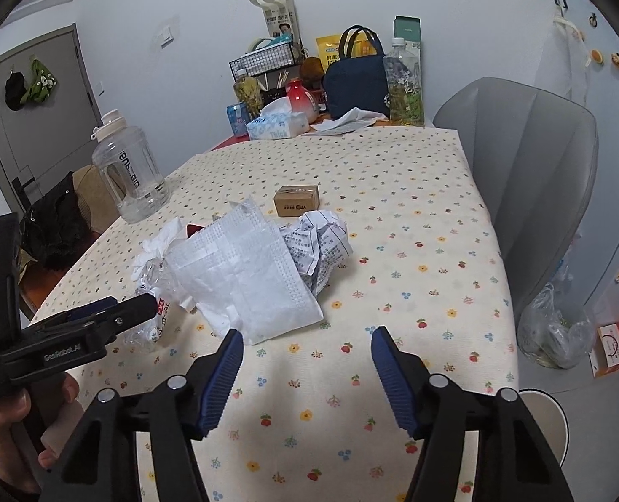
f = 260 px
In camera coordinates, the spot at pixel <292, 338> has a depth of 18.1 cm.
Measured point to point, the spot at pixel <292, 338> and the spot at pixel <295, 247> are 6.7 cm apart.
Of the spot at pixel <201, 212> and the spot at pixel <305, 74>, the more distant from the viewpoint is the spot at pixel <305, 74>.
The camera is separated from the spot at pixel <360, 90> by 58.0 cm.
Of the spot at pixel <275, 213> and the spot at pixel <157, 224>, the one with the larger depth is the spot at pixel <157, 224>.
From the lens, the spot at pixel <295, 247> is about 17.5 cm away.
